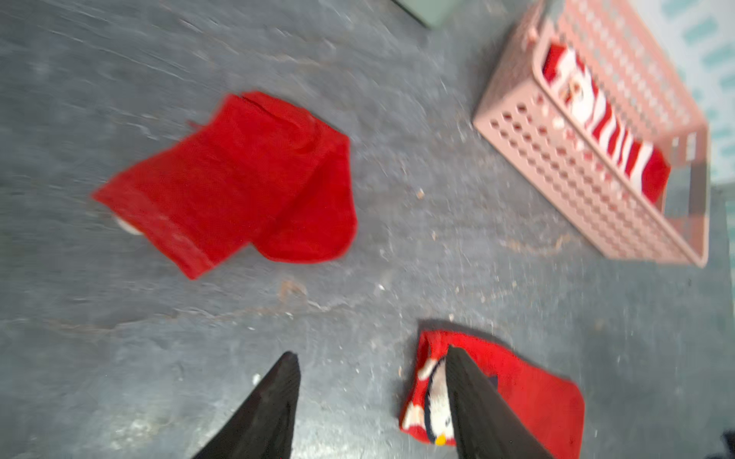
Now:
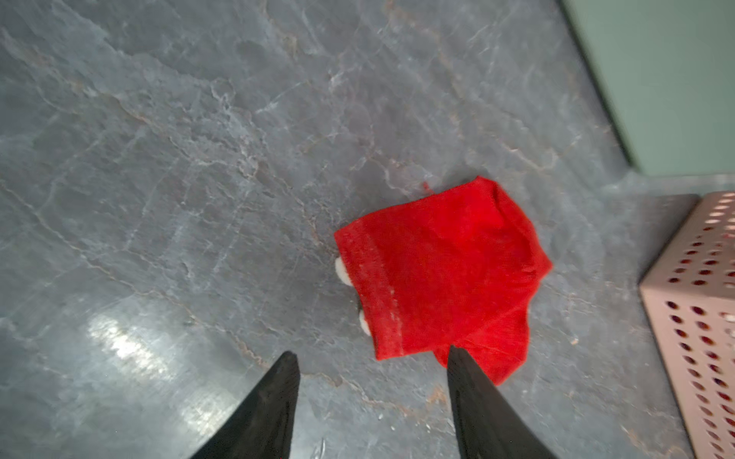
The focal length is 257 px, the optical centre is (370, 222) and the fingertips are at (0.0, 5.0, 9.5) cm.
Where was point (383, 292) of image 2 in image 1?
[157, 222]
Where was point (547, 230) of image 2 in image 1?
[350, 112]
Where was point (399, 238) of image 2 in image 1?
[160, 174]
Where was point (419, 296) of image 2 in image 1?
[195, 210]
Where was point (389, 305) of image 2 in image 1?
[168, 229]
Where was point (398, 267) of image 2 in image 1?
[166, 197]
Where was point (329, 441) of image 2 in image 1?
[187, 361]
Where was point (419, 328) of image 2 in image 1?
[212, 237]
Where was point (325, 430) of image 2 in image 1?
[179, 355]
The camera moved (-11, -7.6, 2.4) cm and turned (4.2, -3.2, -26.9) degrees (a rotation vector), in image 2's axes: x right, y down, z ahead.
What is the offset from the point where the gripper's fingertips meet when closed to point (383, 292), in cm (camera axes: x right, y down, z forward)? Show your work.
Match in image 1: (157, 222)
Lens distortion: small
With the camera's turn undone = (157, 222) rotated by (-4.2, 3.2, 26.9) degrees = (199, 151)
Disparity in x = 199 - 383 = -184 px
Pixels from centre = 199 - 370 = -171 px
Depth = (focal length * move right - pixels from centre * move ahead) / disparity = (257 * (-11) - (-171) * 2.4) / (-184) = (-2827 - (-410.4)) / (-184) = -2416.6 / (-184) = 13.1 cm
Right of the camera ~ 0.7 cm
Down from the camera ~ 3.3 cm
Offset = (right, down, depth) - fingertips = (0.7, 3.3, 13.1) - (0.0, 5.0, 9.5) = (0.7, -1.7, 3.6) cm
If I closed now, would that point be between the fingertips? no
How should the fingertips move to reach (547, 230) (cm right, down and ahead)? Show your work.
Match in image 1: (350, 112)
Lens distortion: small
With the camera's turn undone = (350, 112) rotated by (-4.2, 3.2, 26.9) degrees = (411, 139)
Disparity in x = 411 - 547 = -136 px
Pixels from centre = 411 - 370 = 41 px
Depth = (focal length * move right - pixels from centre * move ahead) / disparity = (257 * (-11) - 41 * 2.4) / (-136) = (-2827 - 98.4) / (-136) = -2925.4 / (-136) = 21.5 cm
Right of the camera = (x - centre x) * depth / focal length = (547 - 370) * 21.5 / 257 = 14.8 cm
Down from the camera = (y - centre y) * depth / focal length = (230 - 222) * 21.5 / 257 = 0.7 cm
Offset = (right, down, depth) - fingertips = (14.8, 0.7, 21.5) - (0.0, 5.0, 9.5) = (14.8, -4.3, 12.0) cm
If I closed now, would that point be between the fingertips? no
